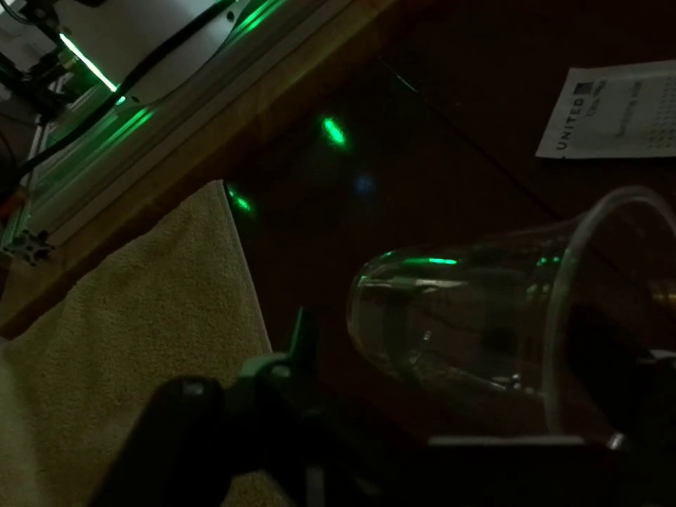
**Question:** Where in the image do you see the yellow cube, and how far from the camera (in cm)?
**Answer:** yellow cube not found

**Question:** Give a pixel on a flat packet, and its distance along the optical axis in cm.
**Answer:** (x=643, y=110), 24.0 centimeters

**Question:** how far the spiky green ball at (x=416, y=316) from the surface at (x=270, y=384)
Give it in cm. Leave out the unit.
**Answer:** not in the image

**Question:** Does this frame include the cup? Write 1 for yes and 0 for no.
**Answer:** 1

